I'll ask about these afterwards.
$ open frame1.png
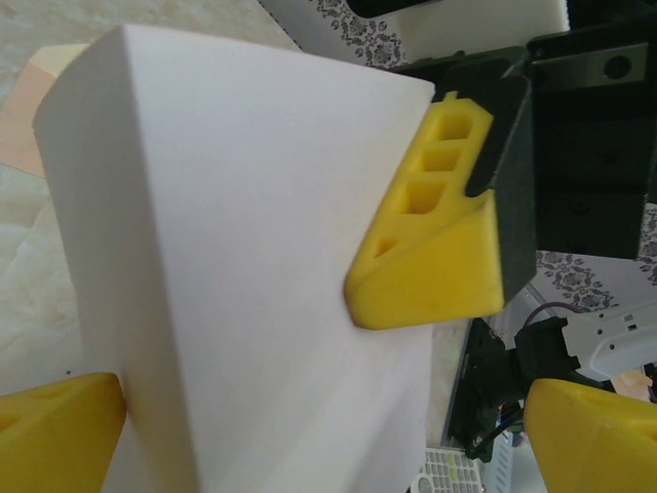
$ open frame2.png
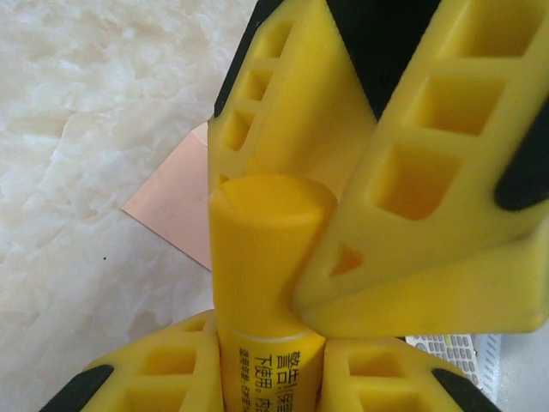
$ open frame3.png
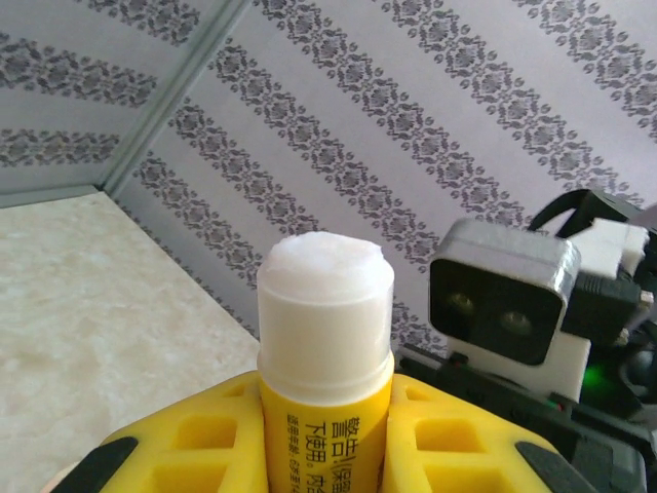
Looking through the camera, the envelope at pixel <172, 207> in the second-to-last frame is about 314 millimetres away.
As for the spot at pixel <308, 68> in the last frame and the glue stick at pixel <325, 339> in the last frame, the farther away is the spot at pixel <308, 68> in the last frame.
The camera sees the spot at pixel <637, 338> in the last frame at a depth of 211 millimetres.
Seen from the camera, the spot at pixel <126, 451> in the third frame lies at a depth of 61 millimetres.
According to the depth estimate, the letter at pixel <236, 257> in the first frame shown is 71 millimetres from the camera.
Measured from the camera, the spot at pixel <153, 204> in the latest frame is 827 millimetres away.
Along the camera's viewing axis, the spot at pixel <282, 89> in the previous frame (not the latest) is 76 millimetres out.
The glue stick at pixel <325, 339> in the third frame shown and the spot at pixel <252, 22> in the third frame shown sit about 767 millimetres from each other.
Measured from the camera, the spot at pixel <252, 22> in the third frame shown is 701 millimetres away.
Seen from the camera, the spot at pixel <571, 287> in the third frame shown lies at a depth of 117 millimetres.
